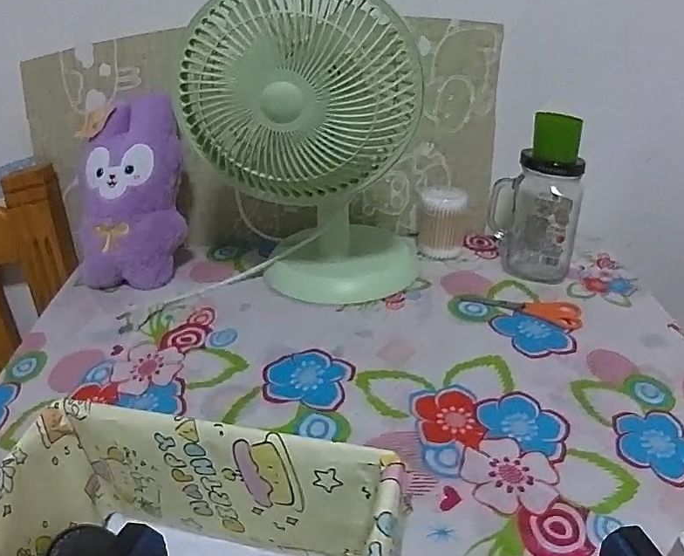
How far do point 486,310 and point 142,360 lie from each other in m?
0.333

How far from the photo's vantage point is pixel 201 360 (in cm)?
46.0

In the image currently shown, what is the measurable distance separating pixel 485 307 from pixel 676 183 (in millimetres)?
406

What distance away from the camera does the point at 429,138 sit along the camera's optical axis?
0.646 m

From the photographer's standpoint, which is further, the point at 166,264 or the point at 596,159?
the point at 596,159

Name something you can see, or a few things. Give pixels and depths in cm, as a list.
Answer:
- green fan (297, 130): 42.3 cm
- cotton-swab jar (444, 221): 61.0 cm
- yellow cartoon-print box (229, 462): 24.5 cm
- purple plush (128, 195): 55.5 cm

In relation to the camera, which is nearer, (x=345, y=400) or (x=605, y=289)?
(x=345, y=400)

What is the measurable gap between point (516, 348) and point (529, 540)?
20.8cm

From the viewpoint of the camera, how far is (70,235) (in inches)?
26.05

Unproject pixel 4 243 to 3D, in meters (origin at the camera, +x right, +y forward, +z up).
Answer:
(-0.452, 0.622, 0.066)

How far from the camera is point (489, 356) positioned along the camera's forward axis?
0.449 metres

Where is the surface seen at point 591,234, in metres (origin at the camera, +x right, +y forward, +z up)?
(0.349, 0.702, 0.073)

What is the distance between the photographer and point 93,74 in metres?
0.580

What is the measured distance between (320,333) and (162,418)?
251 mm

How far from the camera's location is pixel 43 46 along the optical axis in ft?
1.828

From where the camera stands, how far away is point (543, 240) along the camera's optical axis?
546 millimetres

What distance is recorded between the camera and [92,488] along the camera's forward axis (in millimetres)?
274
